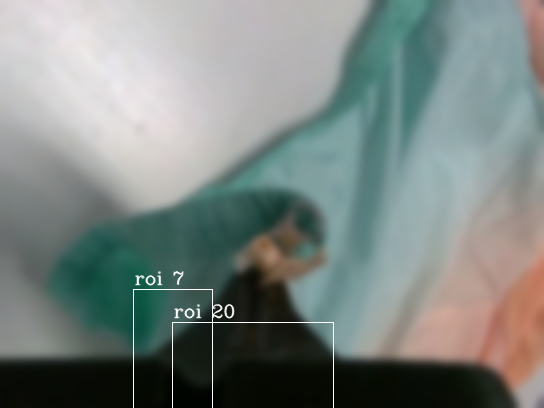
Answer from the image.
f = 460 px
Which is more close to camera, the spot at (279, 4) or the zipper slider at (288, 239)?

the zipper slider at (288, 239)

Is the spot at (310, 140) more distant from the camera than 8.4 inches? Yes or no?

yes

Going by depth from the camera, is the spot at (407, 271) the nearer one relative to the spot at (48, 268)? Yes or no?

no

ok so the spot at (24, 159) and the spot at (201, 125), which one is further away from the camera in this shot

the spot at (201, 125)

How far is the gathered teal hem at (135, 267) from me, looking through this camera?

~11.0 inches

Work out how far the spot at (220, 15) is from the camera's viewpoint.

~11.6 inches

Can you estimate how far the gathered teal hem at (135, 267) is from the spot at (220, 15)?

~6.5 inches

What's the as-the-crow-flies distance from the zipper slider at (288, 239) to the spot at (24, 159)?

~7.1 inches

